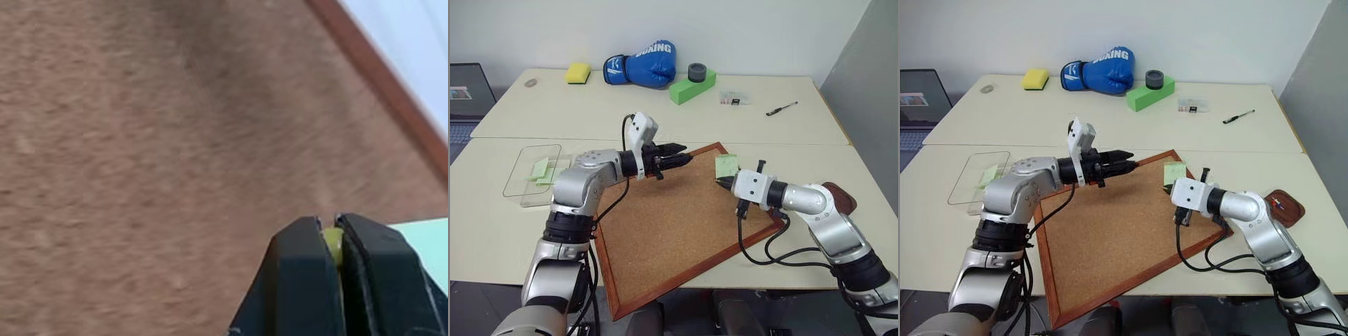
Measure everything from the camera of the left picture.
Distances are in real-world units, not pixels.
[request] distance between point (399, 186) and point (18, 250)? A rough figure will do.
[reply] 140 millimeters
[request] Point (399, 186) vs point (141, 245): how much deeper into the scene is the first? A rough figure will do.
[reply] 65 millimeters
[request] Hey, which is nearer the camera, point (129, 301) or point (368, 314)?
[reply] point (368, 314)
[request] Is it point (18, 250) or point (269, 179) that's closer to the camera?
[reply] point (18, 250)
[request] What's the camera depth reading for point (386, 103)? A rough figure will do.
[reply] 243 millimeters
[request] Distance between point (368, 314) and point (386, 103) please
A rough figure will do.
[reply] 186 millimeters
